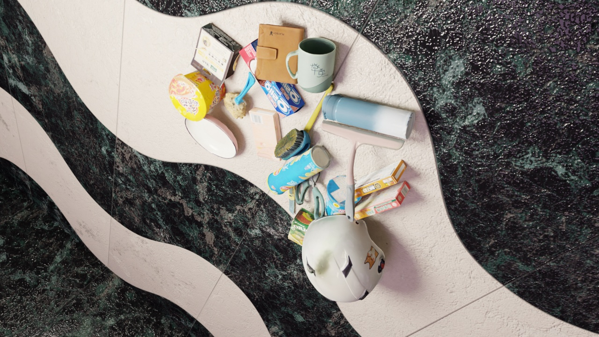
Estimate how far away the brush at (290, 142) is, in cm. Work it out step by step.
Edges: (276, 157), (306, 131)
Actual span across the line of sight ≈ 11.0 cm
Span in the image = sqrt((306 - 276)^2 + (157 - 131)^2) = 40 px
Focal length ≈ 430 px
Distance = focal length * actual span / span in the image = 430 * 11.0 / 40 = 118.2 cm
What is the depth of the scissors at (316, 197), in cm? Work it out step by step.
Edges: (309, 178), (316, 219)
Actual span across the line of sight ≈ 12.3 cm
Span in the image = sqrt((316 - 309)^2 + (219 - 178)^2) = 42 px
Distance = focal length * actual span / span in the image = 430 * 12.3 / 42 = 125.9 cm
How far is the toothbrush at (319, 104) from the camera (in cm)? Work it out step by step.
Edges: (333, 82), (306, 131)
Actual span across the line of sight ≈ 14.5 cm
Span in the image = sqrt((333 - 306)^2 + (131 - 82)^2) = 56 px
Distance = focal length * actual span / span in the image = 430 * 14.5 / 56 = 111.3 cm
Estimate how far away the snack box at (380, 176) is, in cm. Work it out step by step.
Edges: (354, 190), (406, 167)
Actual span across the line of sight ≈ 14.5 cm
Span in the image = sqrt((406 - 354)^2 + (190 - 167)^2) = 57 px
Distance = focal length * actual span / span in the image = 430 * 14.5 / 57 = 109.4 cm
